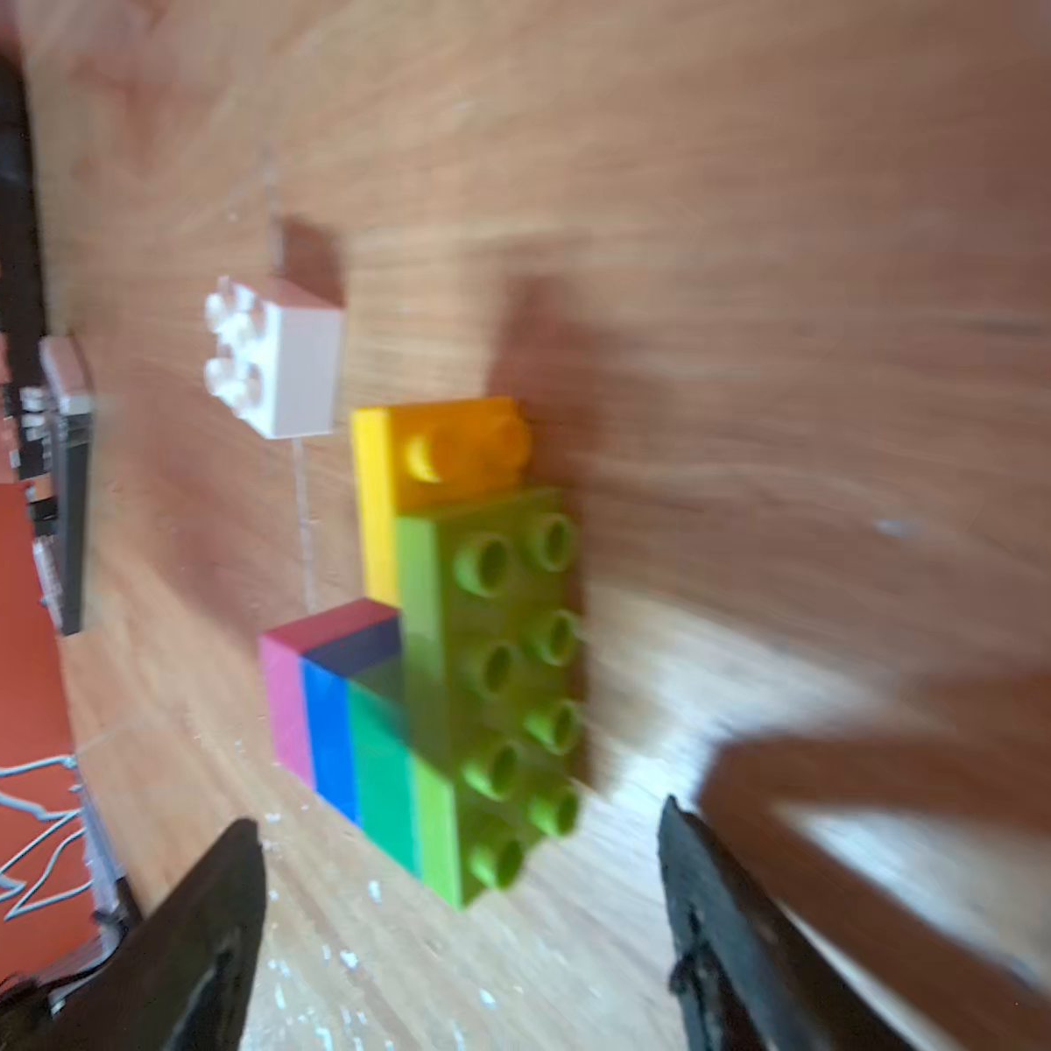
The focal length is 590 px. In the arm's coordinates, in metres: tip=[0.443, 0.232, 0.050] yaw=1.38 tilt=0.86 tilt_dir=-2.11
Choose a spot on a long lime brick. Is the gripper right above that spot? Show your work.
Long lime brick: at (485, 694)
Spot straight below the gripper: (503, 821)
Error right in the image ~ -0.003 m
Error up in the image ~ 0.022 m
Image right, in the arm's axes = (cos(yaw), sin(yaw)) = (cos(1.38), sin(1.38)) = (0.190, 0.982)
Image up, in the arm's axes = (-sin(yaw), cos(yaw)) = (-0.982, 0.190)
Move = error right * image right + error up * image up = -0.003 * (0.190, 0.982) + 0.022 * (-0.982, 0.190) = (-0.022, 0.001) m
Target = tip + move = (0.443, 0.232) + (-0.022, 0.001) = (0.421, 0.233) m
Distance to move = sqrt((-0.022)**2 + 0.001**2) = 0.022 m
Lined up (within 0.02 m)? 0.022 >= 0.02, so no
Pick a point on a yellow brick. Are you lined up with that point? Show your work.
Yellow brick: at (432, 456)
Spot straight below the gripper: (503, 821)
Error right in the image ~ -0.015 m
Error up in the image ~ 0.057 m
Image right, in the arm's axes = (cos(yaw), sin(yaw)) = (cos(1.38), sin(1.38)) = (0.190, 0.982)
Image up, in the arm's axes = (-sin(yaw), cos(yaw)) = (-0.982, 0.190)
Move = error right * image right + error up * image up = -0.015 * (0.190, 0.982) + 0.057 * (-0.982, 0.190) = (-0.059, -0.004) m
Target = tip + move = (0.443, 0.232) + (-0.059, -0.004) = (0.384, 0.228) m
Distance to move = sqrt((-0.059)**2 + (-0.004)**2) = 0.059 m
Lined up (within 0.02 m)? 0.059 >= 0.02, so no
